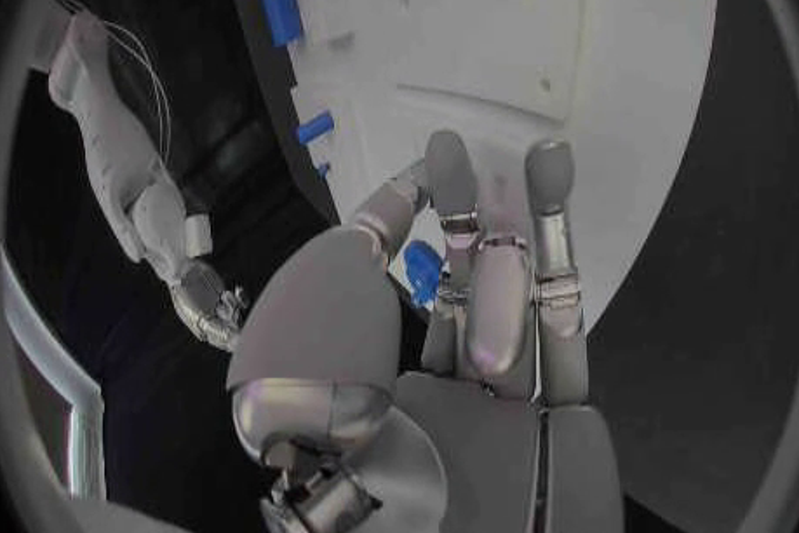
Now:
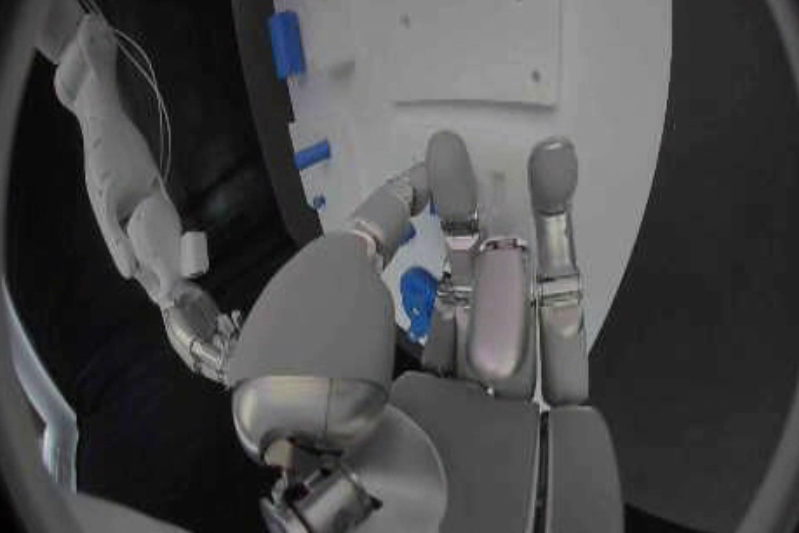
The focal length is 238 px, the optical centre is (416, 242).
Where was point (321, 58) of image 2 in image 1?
[318, 28]
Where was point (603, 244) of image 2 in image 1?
[600, 261]
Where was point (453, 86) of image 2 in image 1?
[456, 79]
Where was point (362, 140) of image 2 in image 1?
[365, 115]
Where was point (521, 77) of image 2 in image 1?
[530, 84]
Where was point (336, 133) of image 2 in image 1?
[339, 105]
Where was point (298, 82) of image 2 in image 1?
[298, 47]
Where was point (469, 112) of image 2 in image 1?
[472, 106]
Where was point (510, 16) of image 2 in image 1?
[522, 12]
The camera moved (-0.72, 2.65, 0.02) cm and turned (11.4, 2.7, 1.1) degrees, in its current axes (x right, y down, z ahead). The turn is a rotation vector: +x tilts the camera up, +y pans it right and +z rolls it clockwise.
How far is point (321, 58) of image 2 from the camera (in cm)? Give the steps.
Same point in image 1: (318, 28)
Lens distortion: too large to triangulate
Depth ≈ 16.7 cm
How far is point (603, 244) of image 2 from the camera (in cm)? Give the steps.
Same point in image 1: (600, 261)
Lens distortion: too large to triangulate
Depth ≈ 10.6 cm
